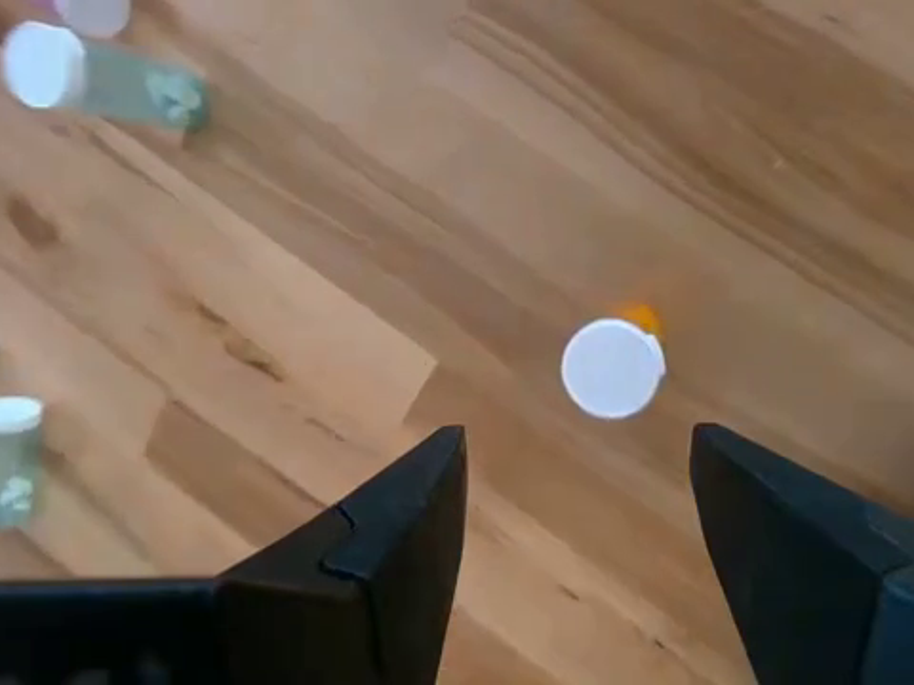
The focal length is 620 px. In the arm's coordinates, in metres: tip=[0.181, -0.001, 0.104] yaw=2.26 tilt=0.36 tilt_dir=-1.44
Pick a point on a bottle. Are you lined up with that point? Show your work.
Bottle: at (71, 73)
Spot straight below the gripper: (638, 380)
Offset right in the image ≈ -0.185 m
Offset up in the image ≈ 0.089 m
Image right, in the arm's axes = (cos(yaw), sin(yaw)) = (cos(2.26), sin(2.26)) = (-0.636, 0.772)
Image up, in the arm's axes = (-sin(yaw), cos(yaw)) = (-0.772, -0.636)
Move = offset right × image right + offset up × image up = -0.185 × (-0.636, 0.772) + 0.089 × (-0.772, -0.636) = (0.049, -0.199) m
Goal = tip + move = (0.181, -0.001) + (0.049, -0.199) = (0.230, -0.200) m
Distance to move = √(0.049² + (-0.199)²) = 0.205 m
Lined up (within 0.02 m)? 0.205 ≥ 0.02, so no
